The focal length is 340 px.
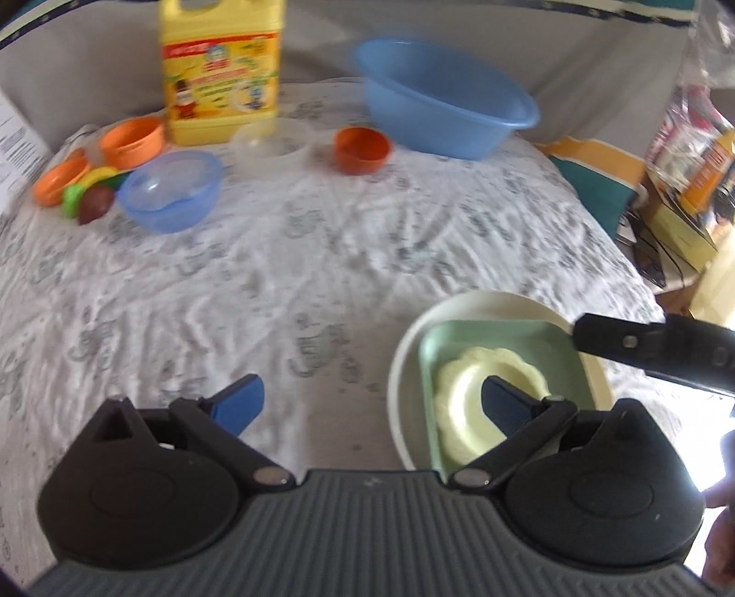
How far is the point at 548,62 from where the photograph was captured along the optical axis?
0.458m

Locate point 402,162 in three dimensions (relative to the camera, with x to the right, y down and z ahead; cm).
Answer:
(4.0, -16.6, 40.5)

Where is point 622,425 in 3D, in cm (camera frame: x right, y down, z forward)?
(6.9, 3.6, 7.0)

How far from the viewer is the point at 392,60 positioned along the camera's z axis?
1.517ft

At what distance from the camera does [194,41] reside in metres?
0.268

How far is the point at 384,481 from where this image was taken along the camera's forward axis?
6.0 centimetres

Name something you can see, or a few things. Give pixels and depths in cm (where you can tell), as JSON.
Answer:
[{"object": "small blue bowl", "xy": [170, 190], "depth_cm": 30.9}, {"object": "clear bowl", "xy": [271, 142]}, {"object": "dark orange bowl", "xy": [363, 149], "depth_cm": 38.1}]

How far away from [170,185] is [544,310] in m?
0.389

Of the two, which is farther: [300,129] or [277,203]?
[300,129]

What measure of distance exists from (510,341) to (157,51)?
0.632 meters

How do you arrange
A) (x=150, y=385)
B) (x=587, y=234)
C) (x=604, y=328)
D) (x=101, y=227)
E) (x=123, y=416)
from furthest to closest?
1. (x=587, y=234)
2. (x=101, y=227)
3. (x=150, y=385)
4. (x=604, y=328)
5. (x=123, y=416)

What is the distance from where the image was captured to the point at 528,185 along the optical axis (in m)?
0.434

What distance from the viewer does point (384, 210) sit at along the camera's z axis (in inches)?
13.54

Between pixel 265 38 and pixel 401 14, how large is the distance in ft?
0.875

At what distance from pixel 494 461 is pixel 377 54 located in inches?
21.60

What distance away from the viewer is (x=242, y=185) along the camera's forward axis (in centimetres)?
33.3

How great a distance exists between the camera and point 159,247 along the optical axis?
26.9cm

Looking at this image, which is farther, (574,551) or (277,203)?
(277,203)
